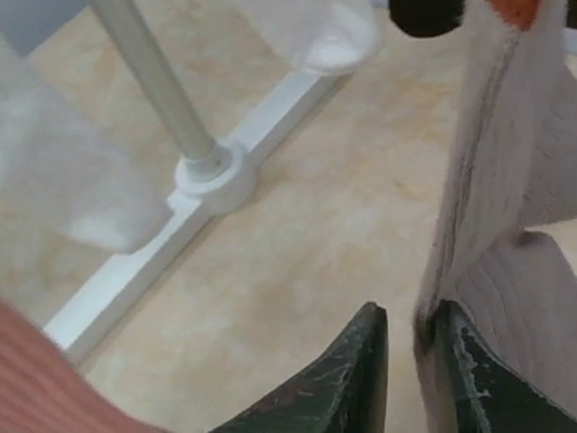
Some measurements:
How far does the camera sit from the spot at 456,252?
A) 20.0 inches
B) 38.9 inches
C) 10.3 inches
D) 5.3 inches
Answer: D
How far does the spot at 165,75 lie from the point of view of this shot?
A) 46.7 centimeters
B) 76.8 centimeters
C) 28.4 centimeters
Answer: A
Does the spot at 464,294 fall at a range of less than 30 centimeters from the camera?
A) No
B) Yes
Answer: B
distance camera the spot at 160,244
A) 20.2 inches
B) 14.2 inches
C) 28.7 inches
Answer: A
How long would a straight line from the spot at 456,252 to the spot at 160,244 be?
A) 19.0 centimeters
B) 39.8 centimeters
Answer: B
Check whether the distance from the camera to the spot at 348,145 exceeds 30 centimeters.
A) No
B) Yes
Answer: B
